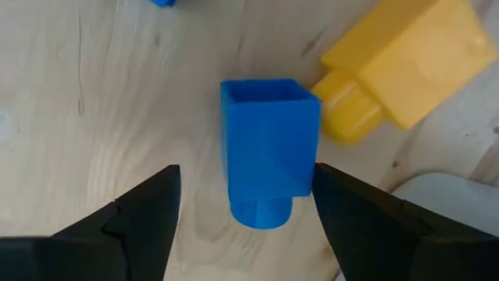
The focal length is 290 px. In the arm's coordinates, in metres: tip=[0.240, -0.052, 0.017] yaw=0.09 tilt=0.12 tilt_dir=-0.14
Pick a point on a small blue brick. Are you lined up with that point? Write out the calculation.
Small blue brick: pixel (269, 150)
Where the gripper would land: (244, 173)
Error right in the picture ≈ 0.005 m
Error up in the picture ≈ 0.016 m
Picture right, in the arm's axes = (cos(yaw), sin(yaw)) = (cos(0.09), sin(0.09)) = (0.996, 0.090)
Picture up, in the arm's axes = (-sin(yaw), cos(yaw)) = (-0.090, 0.996)
Move = error right × picture right + error up × picture up = 0.005 × (0.996, 0.090) + 0.016 × (-0.090, 0.996) = (0.004, 0.016) m
Goal = tip + move = (0.240, -0.052) + (0.004, 0.016) = (0.244, -0.036) m
Length of the move = √(0.004² + 0.016²) = 0.016 m
Lined up (within 0.02 m)? 0.016 < 0.02, so yes
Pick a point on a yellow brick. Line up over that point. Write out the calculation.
Yellow brick: pixel (399, 66)
Where the gripper would land: (244, 173)
Error right in the picture ≈ 0.046 m
Error up in the picture ≈ 0.041 m
Picture right, in the arm's axes = (cos(yaw), sin(yaw)) = (cos(0.09), sin(0.09)) = (0.996, 0.090)
Picture up, in the arm's axes = (-sin(yaw), cos(yaw)) = (-0.090, 0.996)
Move = error right × picture right + error up × picture up = 0.046 × (0.996, 0.090) + 0.041 × (-0.090, 0.996) = (0.042, 0.045) m
Goal = tip + move = (0.240, -0.052) + (0.042, 0.045) = (0.282, -0.007) m
Length of the move = √(0.042² + 0.045²) = 0.062 m
Lined up before the move (within 0.02 m)? 0.062 ≥ 0.02, so no
